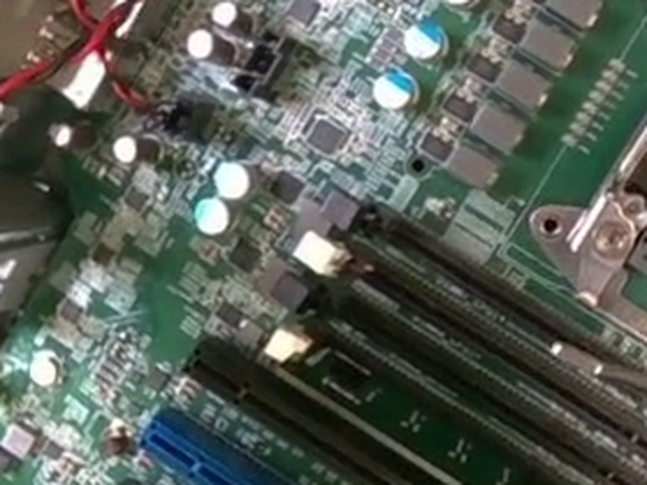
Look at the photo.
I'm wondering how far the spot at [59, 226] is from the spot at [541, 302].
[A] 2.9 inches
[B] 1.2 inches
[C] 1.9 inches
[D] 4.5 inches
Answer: D
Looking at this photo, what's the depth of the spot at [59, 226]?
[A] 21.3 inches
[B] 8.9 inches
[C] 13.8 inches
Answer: B
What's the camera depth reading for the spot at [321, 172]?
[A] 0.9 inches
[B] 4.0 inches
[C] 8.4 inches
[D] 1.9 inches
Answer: C
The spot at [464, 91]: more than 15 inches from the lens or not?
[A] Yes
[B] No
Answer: B
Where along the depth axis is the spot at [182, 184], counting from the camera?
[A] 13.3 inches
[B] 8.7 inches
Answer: B
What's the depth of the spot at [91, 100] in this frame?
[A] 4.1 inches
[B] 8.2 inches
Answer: B
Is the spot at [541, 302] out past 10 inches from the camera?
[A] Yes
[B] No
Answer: B
